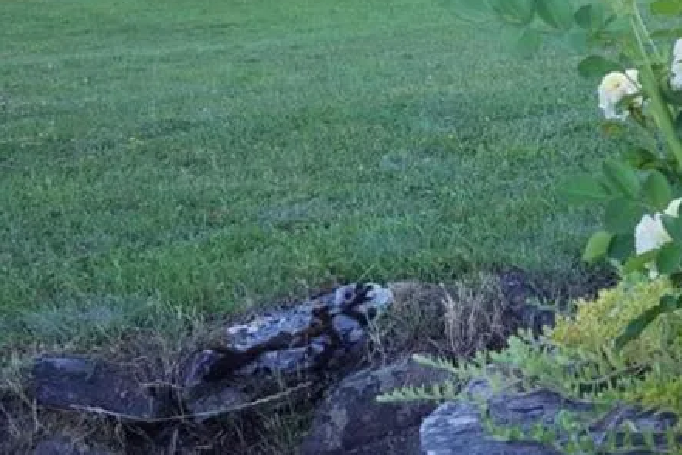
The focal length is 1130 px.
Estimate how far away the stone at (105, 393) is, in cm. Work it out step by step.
Opposite edges: (27, 381), (165, 405)
True size ~ 37.9 cm
Size in pixels = sqrt((165 - 27)**2 + (405 - 381)**2) = 140 px
Distance from the camera = focal length * true size / size in pixels = 1130 * 37.9 / 140 = 305.9 cm
